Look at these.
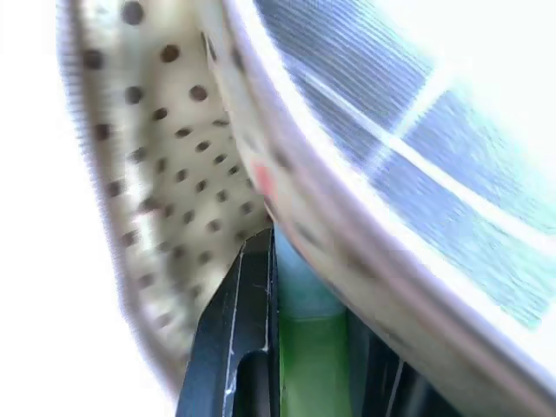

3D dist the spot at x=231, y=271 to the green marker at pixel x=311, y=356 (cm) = 2.7
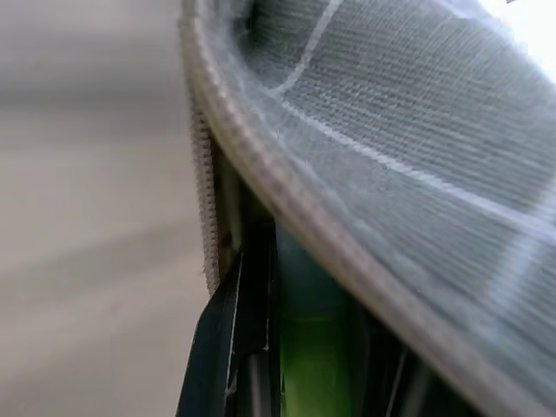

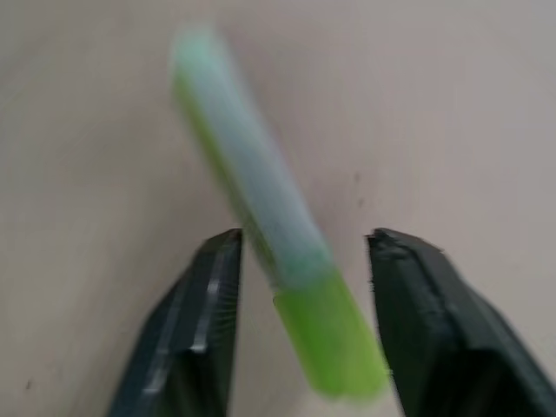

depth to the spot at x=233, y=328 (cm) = 8.1
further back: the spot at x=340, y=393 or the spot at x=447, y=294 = spot at x=340, y=393
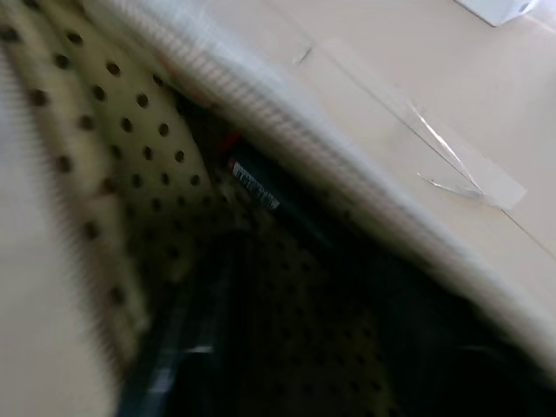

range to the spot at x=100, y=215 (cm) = 6.2
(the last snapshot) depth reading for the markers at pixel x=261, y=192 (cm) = 9.1
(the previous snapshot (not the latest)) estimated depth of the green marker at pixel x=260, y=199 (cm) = 10.3
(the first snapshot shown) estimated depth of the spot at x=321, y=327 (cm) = 7.6
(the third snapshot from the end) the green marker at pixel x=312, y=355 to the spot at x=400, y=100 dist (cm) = 5.5
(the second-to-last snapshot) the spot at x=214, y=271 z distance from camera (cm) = 7.4
